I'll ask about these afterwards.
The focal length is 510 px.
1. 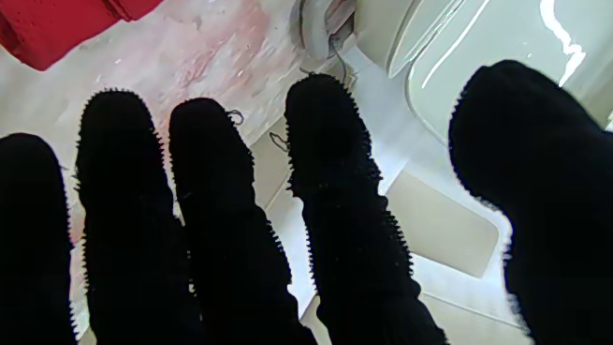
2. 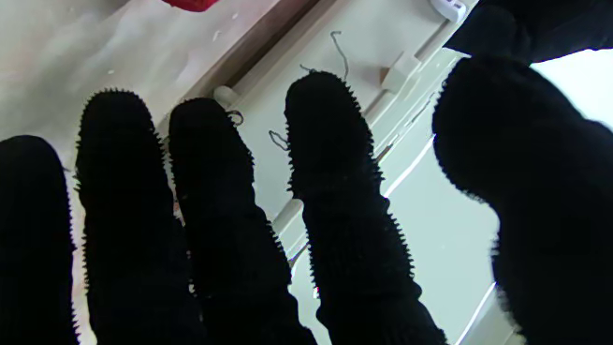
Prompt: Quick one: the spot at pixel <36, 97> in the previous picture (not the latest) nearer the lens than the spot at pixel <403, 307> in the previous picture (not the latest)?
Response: no

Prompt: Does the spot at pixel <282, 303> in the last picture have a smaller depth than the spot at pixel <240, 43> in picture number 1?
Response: yes

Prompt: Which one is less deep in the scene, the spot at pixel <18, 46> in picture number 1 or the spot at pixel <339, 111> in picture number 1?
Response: the spot at pixel <339, 111> in picture number 1

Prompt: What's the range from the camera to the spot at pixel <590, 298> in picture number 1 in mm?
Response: approximately 65 mm

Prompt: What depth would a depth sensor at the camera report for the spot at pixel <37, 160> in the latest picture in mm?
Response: approximately 101 mm

